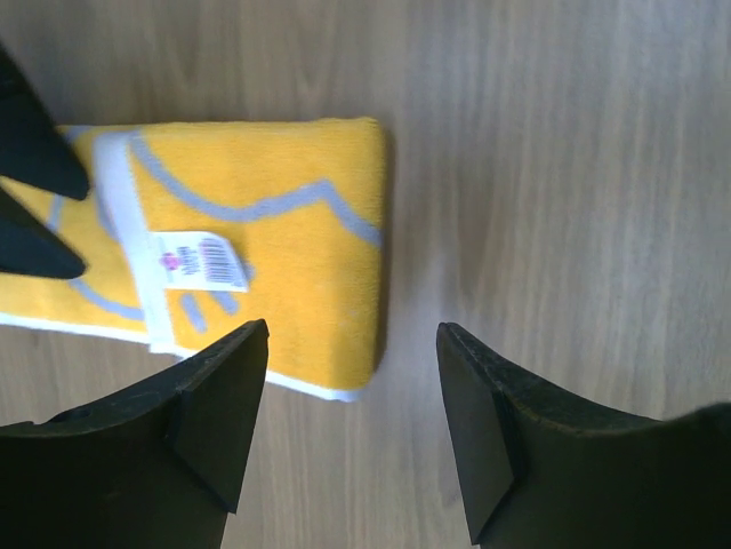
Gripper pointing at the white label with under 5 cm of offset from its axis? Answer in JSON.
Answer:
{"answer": false}
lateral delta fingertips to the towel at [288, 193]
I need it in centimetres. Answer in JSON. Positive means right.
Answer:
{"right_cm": -2.9}
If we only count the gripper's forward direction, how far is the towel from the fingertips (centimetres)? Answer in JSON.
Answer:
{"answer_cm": 7.2}
